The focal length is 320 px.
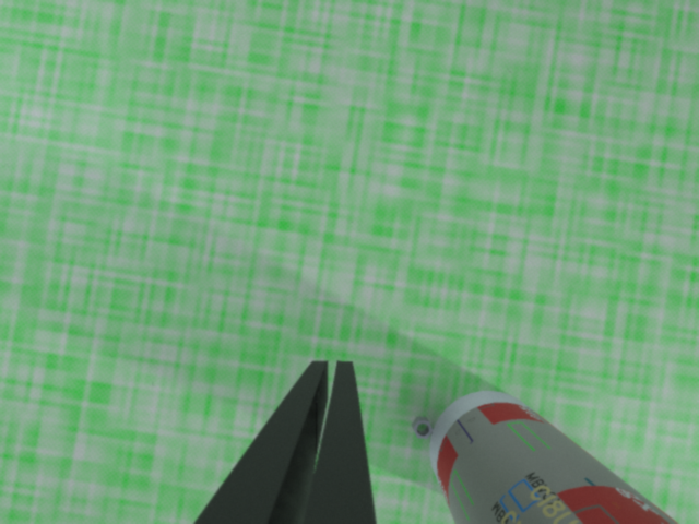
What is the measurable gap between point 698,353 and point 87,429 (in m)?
0.348

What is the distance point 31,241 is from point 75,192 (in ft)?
0.122

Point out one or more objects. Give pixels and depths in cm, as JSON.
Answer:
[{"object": "nut", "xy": [424, 432], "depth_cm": 17.6}]

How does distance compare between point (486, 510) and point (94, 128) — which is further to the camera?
point (94, 128)

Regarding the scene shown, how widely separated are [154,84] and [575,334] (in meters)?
0.278

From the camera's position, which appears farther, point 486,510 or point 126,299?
point 126,299

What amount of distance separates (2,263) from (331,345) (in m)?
0.191

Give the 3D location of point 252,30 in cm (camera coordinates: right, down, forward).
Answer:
(-5.5, -13.2, 18.0)

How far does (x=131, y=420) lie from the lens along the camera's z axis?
17.7 cm

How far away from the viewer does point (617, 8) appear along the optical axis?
0.597ft

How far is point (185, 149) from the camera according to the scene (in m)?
0.179

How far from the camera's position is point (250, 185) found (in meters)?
0.179

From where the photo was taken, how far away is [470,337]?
179mm

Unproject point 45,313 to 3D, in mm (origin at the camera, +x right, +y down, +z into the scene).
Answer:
(-171, 29, 178)

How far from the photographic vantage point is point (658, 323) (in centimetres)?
18.0

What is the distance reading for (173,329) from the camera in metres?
0.178

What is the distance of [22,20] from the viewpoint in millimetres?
179
